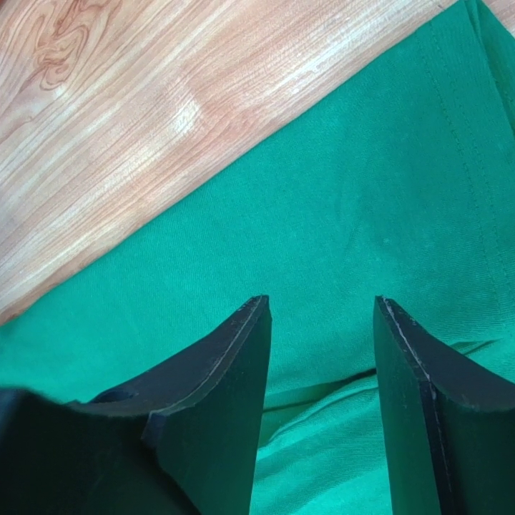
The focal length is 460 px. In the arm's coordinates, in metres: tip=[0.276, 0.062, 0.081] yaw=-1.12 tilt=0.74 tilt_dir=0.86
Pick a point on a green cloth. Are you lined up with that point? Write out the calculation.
Green cloth: at (375, 215)
Where the gripper would land if lowered straight down: (372, 263)
Offset right in the picture: about 0.001 m
Offset up in the picture: about 0.022 m
Picture right, in the arm's axes = (cos(yaw), sin(yaw)) = (cos(-1.12), sin(-1.12)) = (0.436, -0.900)
Picture up, in the arm's axes = (-sin(yaw), cos(yaw)) = (0.900, 0.436)
Move = offset right * picture right + offset up * picture up = 0.001 * (0.436, -0.900) + 0.022 * (0.900, 0.436) = (0.020, 0.009) m
New position = tip + move = (0.276, 0.062) + (0.020, 0.009) = (0.296, 0.071) m
Distance to move = sqrt(0.020^2 + 0.009^2) = 0.022 m
Lined up (within 0.02 m)? 0.022 >= 0.02, so no
